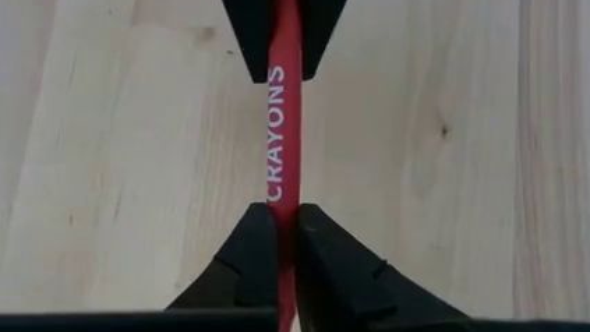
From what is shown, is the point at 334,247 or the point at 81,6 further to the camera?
the point at 81,6

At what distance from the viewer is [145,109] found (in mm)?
219

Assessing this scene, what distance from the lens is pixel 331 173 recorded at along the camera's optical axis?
0.206 meters

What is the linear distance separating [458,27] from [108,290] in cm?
20.3

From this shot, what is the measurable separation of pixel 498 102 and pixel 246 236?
0.160 m

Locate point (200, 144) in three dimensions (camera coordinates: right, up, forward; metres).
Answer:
(-0.046, 0.010, 0.213)

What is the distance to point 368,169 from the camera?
0.205m

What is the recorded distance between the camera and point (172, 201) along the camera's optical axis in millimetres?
210

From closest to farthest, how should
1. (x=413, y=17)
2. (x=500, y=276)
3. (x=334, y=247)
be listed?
1. (x=334, y=247)
2. (x=500, y=276)
3. (x=413, y=17)

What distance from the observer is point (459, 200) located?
7.86 inches

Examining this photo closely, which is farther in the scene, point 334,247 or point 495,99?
point 495,99

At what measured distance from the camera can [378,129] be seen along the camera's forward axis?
0.207 meters

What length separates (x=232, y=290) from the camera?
0.065m

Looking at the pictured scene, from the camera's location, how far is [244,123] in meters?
0.213

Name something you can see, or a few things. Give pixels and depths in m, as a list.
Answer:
- thin red wax crayon (283, 145): 0.105 m

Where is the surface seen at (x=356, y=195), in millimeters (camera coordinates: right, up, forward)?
(26, -13, 203)

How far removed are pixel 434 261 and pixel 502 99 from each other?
7.6 centimetres

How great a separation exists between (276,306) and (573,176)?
7.06 inches
